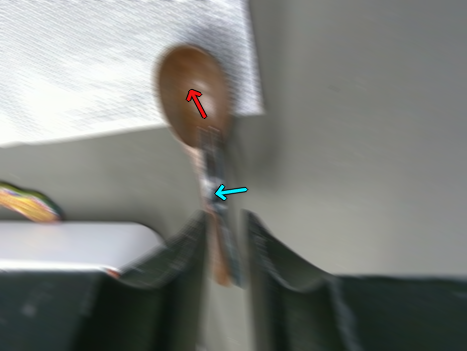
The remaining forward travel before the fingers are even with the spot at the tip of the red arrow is 3.1 cm.
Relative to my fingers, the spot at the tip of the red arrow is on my left.
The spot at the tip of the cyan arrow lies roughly 1.5 cm from the fingertips.
